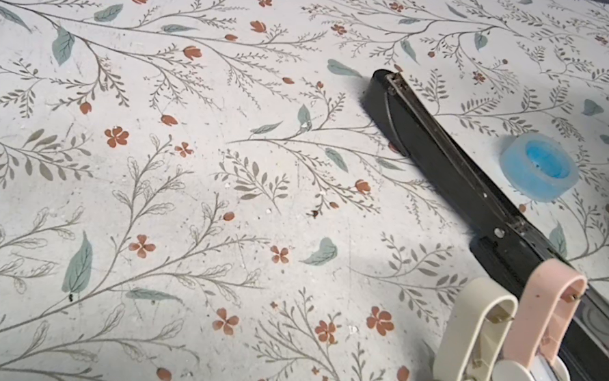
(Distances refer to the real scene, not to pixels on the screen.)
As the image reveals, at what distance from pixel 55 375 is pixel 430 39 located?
433mm

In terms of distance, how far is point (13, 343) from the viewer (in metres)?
0.20

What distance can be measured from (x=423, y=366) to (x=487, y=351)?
4.3 cm

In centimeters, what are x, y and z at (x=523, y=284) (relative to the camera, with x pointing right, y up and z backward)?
(13.4, -5.6, -32.4)

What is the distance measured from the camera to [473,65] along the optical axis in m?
0.48

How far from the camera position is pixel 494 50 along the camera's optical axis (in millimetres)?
512

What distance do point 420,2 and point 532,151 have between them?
202 mm

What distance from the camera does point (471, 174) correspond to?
347 mm

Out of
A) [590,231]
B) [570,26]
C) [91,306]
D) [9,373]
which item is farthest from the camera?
[570,26]

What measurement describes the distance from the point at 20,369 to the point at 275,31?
0.32 m

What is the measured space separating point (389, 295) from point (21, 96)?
0.27m

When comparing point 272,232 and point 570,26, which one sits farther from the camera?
point 570,26

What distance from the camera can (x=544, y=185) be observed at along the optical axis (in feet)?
1.26

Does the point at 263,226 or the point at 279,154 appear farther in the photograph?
the point at 279,154

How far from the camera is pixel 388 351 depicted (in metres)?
0.28

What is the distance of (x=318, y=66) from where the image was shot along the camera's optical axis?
1.327ft

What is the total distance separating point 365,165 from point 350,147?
0.02 metres

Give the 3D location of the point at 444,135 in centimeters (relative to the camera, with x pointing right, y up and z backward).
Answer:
(9.7, 3.7, -35.9)

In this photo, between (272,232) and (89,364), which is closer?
(89,364)

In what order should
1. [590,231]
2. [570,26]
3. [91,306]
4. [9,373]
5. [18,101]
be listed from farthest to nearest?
[570,26], [590,231], [18,101], [91,306], [9,373]

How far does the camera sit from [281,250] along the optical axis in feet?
0.94

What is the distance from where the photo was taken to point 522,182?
0.39 m

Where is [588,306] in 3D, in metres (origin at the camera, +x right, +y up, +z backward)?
(0.164, -0.065, -0.310)
